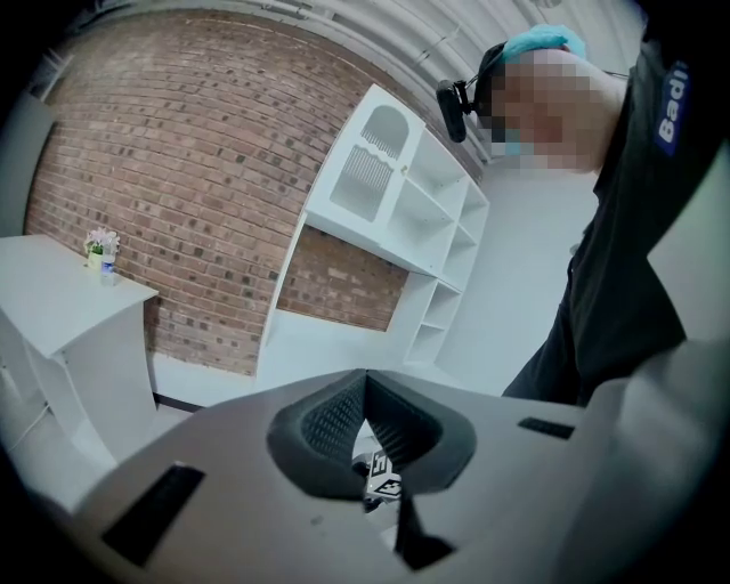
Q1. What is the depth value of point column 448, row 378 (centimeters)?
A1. roughly 105.4 cm

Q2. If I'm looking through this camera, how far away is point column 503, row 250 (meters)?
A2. roughly 1.093 m

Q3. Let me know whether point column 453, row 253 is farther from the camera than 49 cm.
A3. yes

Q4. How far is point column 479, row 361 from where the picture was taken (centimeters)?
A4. roughly 102.1 cm

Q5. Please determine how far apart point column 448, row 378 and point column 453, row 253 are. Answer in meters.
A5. roughly 0.870 m

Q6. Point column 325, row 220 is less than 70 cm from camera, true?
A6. yes

